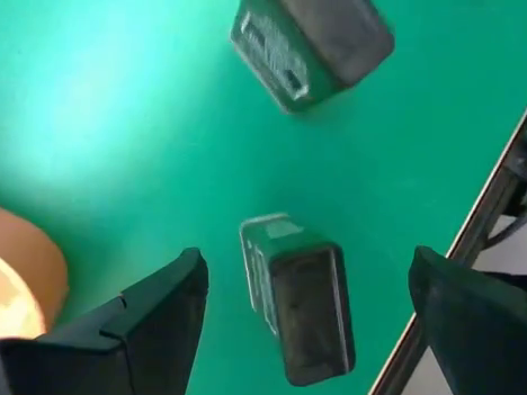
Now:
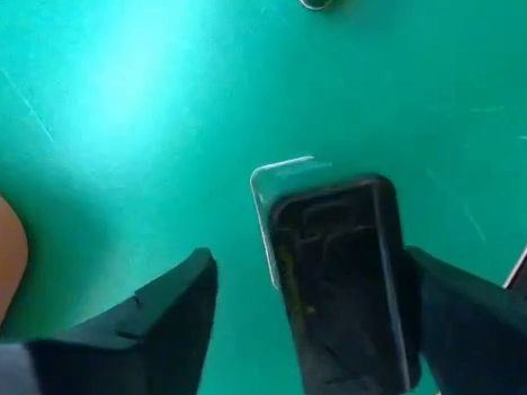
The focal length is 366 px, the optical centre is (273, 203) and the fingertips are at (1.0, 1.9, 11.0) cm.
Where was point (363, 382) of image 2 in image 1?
[322, 367]
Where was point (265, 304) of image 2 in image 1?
[244, 319]
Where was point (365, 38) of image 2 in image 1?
[326, 134]
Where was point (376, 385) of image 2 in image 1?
[329, 369]
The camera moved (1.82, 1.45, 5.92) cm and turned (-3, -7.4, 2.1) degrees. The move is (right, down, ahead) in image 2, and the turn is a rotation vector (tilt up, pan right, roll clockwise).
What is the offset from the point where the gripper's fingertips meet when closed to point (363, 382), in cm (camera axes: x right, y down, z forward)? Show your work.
Same point in image 1: (322, 367)
Lens distortion: small
Without the rotation = (322, 367) rotated by (3, 7.4, -2.1) degrees = (375, 346)
Parallax in y = 346 - 382 = -36 px
Pixels from centre = 346 - 203 = 143 px
Depth = (focal length * move down - pixels from centre * move ahead) / parallax = (366 * 1.45 - 143 * 5.92) / (-36) = (530.7 - 846.56) / (-36) = -315.86 / (-36) = 8.8 cm
Right of the camera = (x - centre x) * depth / focal length = (363 - 273) * 8.8 / 366 = 2.2 cm
Down from the camera = (y - centre y) * depth / focal length = (382 - 203) * 8.8 / 366 = 4.3 cm
From the fingertips = (right, down, depth) - fingertips = (2.2, 4.3, 8.8) - (1.0, 1.9, 11.0) = (1.2, 2.4, -2.2) cm
If I closed now, would that point be between the fingertips? maybe
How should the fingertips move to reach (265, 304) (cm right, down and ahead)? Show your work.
Same point in image 1: (244, 319)
Lens distortion: small
Without the rotation = (244, 319) rotated by (3, 7.4, -2.1) degrees = (295, 298)
Parallax in x = 295 - 265 = 30 px
Pixels from centre = 295 - 273 = 22 px
Depth = (focal length * move right - pixels from centre * move ahead) / parallax = (366 * 1.82 - 22 * 5.92) / 30 = (666.12 - 130.24) / 30 = 535.88 / 30 = 17.9 cm
Right of the camera = (x - centre x) * depth / focal length = (265 - 273) * 17.9 / 366 = -0.4 cm
Down from the camera = (y - centre y) * depth / focal length = (304 - 203) * 17.9 / 366 = 4.9 cm
From the fingertips = (right, down, depth) - fingertips = (-0.4, 4.9, 17.9) - (1.0, 1.9, 11.0) = (-1.4, 3.0, 6.9) cm
If I closed now, would that point be between the fingertips? no
